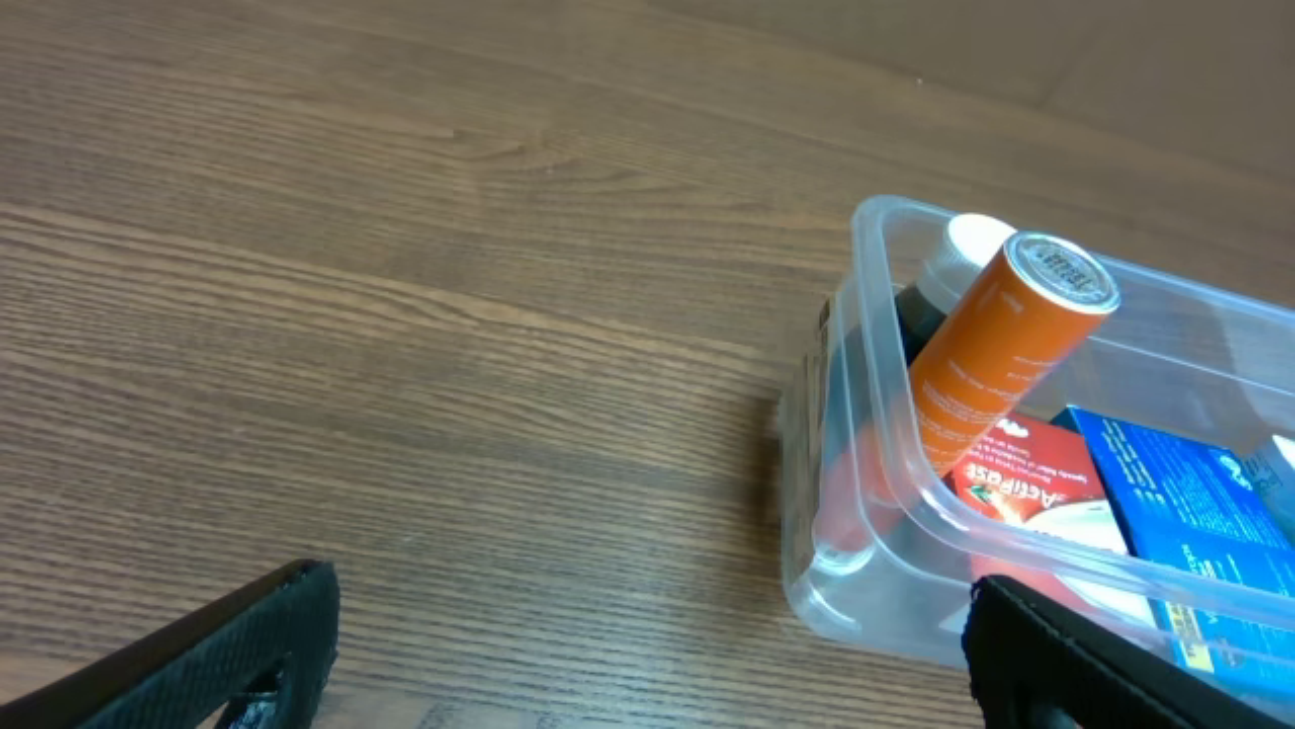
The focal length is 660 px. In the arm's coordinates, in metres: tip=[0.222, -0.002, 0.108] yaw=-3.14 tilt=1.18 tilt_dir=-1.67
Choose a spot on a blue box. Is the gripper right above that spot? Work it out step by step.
Blue box: pixel (1198, 525)
Going straight down, the gripper lands: below the picture
Gap right in the picture ≈ 0.241 m
Gap up in the picture ≈ 0.083 m
Picture right, in the arm's axes = (cos(yaw), sin(yaw)) = (cos(-3.14), sin(-3.14)) = (-1.000, -0.002)
Picture up, in the arm's axes = (-sin(yaw), cos(yaw)) = (0.002, -1.000)
Move = gap right * picture right + gap up * picture up = 0.241 * (-1.000, -0.002) + 0.083 * (0.002, -1.000) = (-0.241, -0.083) m
Goal = tip + move = (0.222, -0.002) + (-0.241, -0.083) = (-0.019, -0.085) m
Length of the move = sqrt((-0.241)^2 + (-0.083)^2) = 0.255 m
Lined up (within 0.02 m)? 0.255 >= 0.02, so no
